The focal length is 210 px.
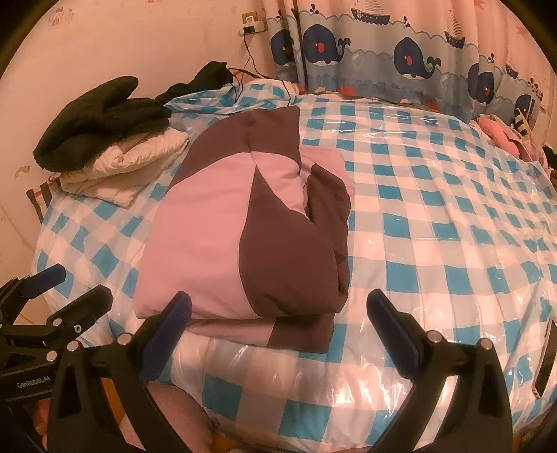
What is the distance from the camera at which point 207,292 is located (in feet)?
0.629

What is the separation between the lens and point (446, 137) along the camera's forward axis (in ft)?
1.798

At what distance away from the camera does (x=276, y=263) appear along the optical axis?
7.19 inches

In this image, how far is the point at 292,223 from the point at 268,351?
17.3 cm

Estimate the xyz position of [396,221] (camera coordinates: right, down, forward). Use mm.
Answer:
(234, -24, 387)

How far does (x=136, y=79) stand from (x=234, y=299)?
2.165ft

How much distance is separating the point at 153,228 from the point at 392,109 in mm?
869

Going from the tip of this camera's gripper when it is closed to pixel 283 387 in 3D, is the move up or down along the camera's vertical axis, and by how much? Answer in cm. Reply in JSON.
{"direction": "down", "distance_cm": 15.7}

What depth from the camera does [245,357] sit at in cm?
25.1

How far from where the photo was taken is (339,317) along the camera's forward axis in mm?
277

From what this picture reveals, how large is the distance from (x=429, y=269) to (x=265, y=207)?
0.294 meters

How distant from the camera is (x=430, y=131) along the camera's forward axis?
0.577 meters

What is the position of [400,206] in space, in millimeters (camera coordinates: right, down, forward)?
(265, -59, 416)

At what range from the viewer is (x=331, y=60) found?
0.798 m

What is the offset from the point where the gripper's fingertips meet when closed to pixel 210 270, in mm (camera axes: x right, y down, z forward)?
(-67, -1, 64)

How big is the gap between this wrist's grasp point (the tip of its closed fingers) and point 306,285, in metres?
0.048

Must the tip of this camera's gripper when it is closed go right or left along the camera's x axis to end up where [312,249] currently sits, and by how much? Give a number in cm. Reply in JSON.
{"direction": "right", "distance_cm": 2.7}

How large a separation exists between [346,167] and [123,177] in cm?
59.2

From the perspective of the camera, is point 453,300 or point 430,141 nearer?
point 453,300

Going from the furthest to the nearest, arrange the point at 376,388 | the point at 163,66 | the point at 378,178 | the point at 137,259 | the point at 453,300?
1. the point at 163,66
2. the point at 378,178
3. the point at 137,259
4. the point at 453,300
5. the point at 376,388

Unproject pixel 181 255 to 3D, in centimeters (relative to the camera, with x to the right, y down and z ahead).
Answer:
(-10.6, 2.4, 21.4)

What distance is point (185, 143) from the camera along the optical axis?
59.0cm

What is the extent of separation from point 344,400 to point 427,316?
0.563ft

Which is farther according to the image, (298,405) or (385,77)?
(385,77)

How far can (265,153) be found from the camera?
0.891 feet

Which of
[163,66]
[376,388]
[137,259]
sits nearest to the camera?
[376,388]

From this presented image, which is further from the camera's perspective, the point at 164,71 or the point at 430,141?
the point at 164,71
